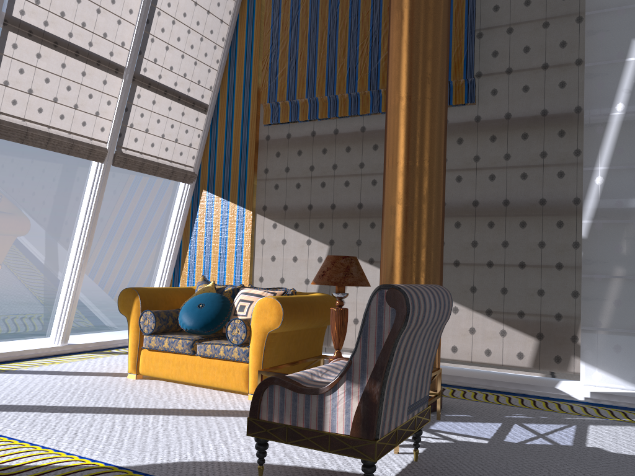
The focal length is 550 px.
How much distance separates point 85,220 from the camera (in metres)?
6.17

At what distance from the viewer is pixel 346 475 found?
2.77 meters

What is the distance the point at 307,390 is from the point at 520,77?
14.6 feet

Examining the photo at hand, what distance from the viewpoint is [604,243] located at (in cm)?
506

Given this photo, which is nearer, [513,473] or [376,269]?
[513,473]

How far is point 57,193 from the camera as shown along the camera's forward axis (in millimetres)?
27344

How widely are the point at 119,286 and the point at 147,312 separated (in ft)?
88.8

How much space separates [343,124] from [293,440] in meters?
4.66

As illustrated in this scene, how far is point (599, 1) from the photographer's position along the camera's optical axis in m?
5.22

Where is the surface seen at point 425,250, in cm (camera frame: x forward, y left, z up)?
(419, -73, -5)

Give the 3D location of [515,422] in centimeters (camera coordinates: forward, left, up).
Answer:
(395, -134, -128)

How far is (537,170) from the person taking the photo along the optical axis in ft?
18.1

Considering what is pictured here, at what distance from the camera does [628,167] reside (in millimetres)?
5017

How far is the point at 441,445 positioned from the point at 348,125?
414 cm

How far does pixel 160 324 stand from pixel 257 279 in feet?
7.14

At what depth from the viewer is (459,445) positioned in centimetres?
334

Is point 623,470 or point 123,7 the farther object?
point 123,7

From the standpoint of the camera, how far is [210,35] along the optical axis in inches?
276

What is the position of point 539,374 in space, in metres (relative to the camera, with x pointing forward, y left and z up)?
(5.46, -2.09, -1.29)

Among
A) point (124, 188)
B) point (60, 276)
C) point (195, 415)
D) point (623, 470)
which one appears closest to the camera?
point (623, 470)

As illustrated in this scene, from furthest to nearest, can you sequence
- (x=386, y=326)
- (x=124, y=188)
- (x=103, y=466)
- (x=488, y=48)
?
(x=124, y=188)
(x=488, y=48)
(x=103, y=466)
(x=386, y=326)

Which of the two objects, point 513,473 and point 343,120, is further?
point 343,120

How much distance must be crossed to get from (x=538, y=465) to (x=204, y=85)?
5.97 metres
